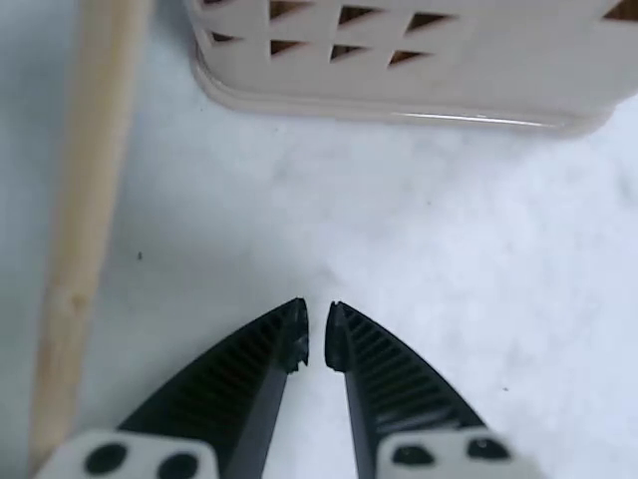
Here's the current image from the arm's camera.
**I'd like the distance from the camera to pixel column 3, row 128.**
roughly 6.1in

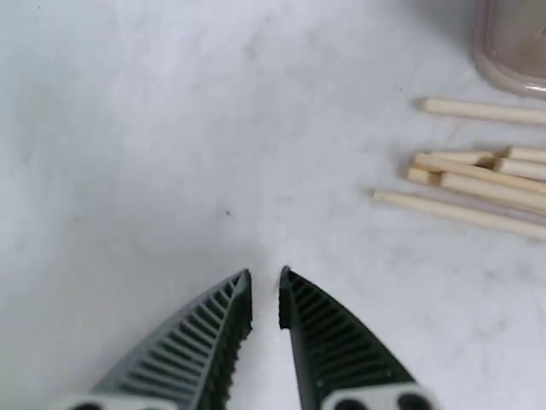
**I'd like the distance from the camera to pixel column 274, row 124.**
roughly 5.9in

